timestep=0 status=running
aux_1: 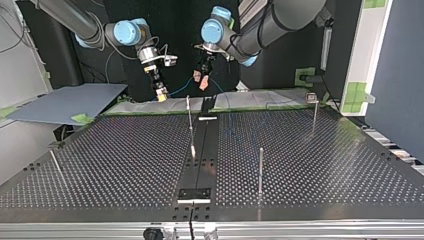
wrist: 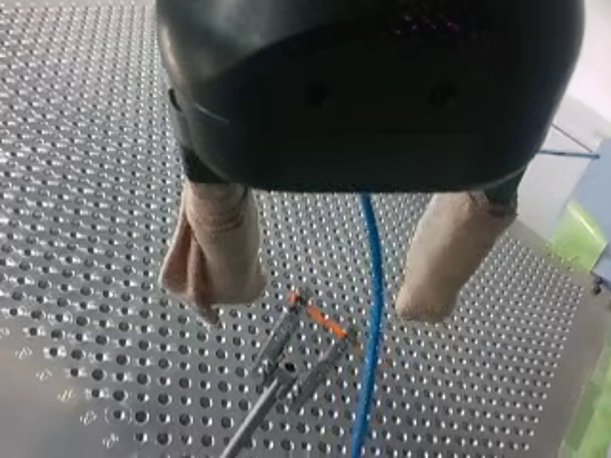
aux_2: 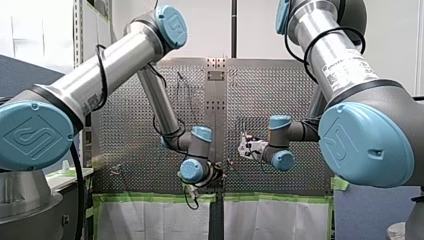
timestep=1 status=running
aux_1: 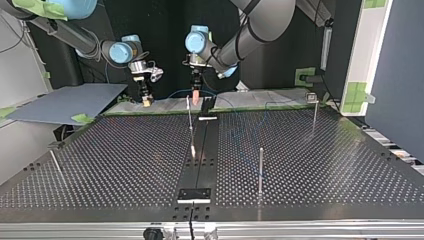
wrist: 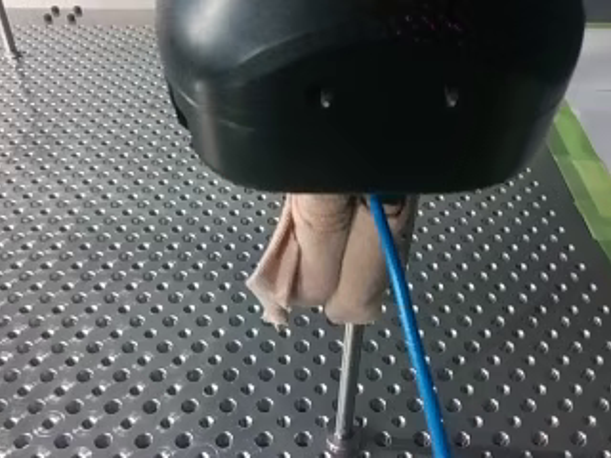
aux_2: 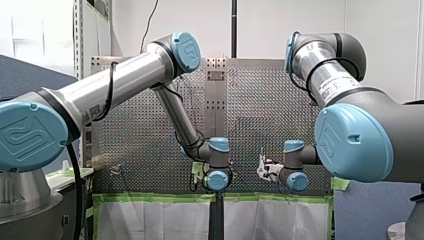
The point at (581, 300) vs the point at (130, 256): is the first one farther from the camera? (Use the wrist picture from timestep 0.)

Yes.

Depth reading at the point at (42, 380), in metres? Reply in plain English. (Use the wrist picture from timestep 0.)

Roughly 0.357 meters from the viewpoint.

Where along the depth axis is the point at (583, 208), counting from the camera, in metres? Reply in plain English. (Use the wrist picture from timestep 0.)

0.883 meters or so.

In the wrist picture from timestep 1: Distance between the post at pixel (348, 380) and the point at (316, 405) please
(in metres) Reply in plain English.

roughly 0.060 meters

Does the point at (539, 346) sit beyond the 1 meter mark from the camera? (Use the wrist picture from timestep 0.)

No.

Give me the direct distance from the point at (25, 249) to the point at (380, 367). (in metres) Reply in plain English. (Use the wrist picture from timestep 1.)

Around 0.264 meters, point to point.

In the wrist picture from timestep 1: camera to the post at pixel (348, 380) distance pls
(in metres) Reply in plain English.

Roughly 0.258 meters from the viewpoint.

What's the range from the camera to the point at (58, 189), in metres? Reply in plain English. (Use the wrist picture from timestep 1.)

0.464 meters from the camera.

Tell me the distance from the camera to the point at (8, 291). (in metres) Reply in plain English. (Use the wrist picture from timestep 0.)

I'd estimate 0.394 meters.

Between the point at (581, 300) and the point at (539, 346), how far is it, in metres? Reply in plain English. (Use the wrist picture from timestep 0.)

Approximately 0.164 meters.

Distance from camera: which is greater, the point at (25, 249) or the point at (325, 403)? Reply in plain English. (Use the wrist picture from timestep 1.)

It's the point at (25, 249).

